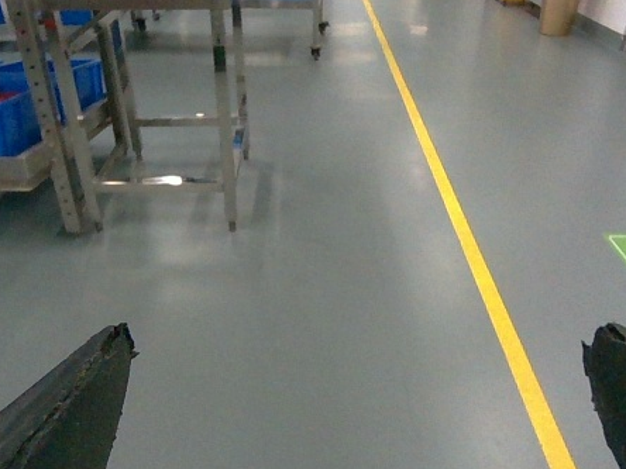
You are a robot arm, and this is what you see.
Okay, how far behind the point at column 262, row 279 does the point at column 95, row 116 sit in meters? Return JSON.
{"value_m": 0.44}
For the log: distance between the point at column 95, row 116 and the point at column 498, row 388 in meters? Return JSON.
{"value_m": 1.73}
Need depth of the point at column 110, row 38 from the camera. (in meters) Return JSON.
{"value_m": 2.13}
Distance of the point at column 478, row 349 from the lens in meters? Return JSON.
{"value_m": 1.48}
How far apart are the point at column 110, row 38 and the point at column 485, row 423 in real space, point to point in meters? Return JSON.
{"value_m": 1.85}
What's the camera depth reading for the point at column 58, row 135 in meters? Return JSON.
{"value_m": 1.71}
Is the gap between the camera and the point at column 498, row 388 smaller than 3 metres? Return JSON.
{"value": true}
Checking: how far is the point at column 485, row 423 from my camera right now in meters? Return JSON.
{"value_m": 1.29}
